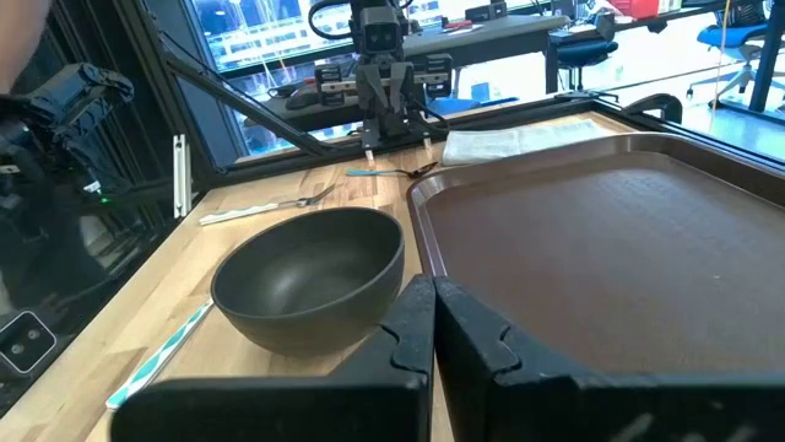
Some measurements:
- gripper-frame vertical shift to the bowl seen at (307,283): 12.1 centimetres down.
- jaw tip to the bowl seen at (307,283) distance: 27.1 centimetres.
